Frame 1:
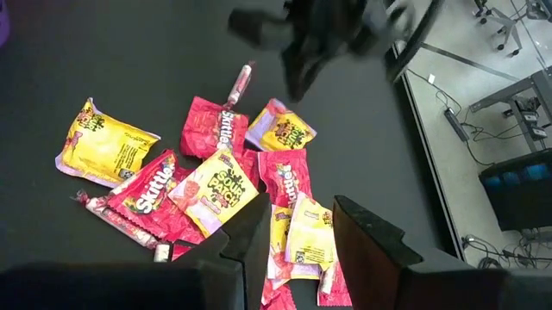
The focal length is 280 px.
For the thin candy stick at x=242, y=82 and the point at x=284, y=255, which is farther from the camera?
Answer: the thin candy stick at x=242, y=82
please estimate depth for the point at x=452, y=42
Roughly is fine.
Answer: 2.8 meters
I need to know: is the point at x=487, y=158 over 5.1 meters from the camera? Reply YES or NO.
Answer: NO
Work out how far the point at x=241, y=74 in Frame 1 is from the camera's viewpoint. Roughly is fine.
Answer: 0.4 meters
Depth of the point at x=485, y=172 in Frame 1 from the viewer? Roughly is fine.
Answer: 2.1 meters
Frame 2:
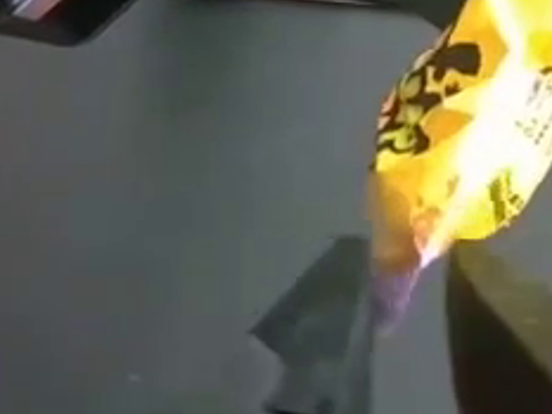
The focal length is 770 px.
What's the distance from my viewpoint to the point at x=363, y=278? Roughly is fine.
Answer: 0.1 meters
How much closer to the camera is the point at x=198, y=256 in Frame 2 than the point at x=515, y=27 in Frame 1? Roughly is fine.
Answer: 2.9 meters
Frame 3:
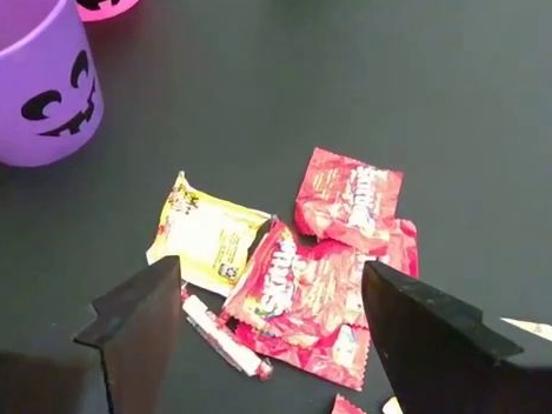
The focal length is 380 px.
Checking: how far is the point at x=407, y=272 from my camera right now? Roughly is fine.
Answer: 0.3 meters
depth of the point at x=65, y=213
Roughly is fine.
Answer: 0.3 meters
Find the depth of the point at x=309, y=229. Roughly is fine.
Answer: 0.3 meters
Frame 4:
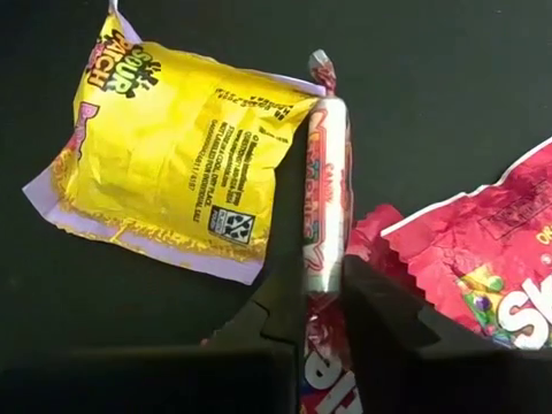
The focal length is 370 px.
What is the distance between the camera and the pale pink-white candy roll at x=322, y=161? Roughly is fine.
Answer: 0.1 meters
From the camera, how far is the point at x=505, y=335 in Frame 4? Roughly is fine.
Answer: 0.1 meters
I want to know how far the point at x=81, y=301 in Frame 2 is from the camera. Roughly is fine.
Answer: 0.4 meters
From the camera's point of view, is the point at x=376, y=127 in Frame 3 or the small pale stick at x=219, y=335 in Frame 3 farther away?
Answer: the point at x=376, y=127 in Frame 3
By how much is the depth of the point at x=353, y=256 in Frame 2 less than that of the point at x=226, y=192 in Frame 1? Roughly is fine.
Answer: 0.2 meters
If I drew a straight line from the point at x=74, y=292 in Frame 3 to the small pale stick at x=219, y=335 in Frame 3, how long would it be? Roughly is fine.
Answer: 0.1 meters
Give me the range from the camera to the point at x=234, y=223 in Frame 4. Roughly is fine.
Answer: 0.1 meters
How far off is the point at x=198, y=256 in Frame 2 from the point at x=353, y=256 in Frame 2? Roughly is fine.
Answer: 0.3 meters
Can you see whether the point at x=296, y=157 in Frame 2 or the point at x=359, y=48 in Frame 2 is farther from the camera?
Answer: the point at x=359, y=48 in Frame 2
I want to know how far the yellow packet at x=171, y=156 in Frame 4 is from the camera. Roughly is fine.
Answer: 0.1 meters
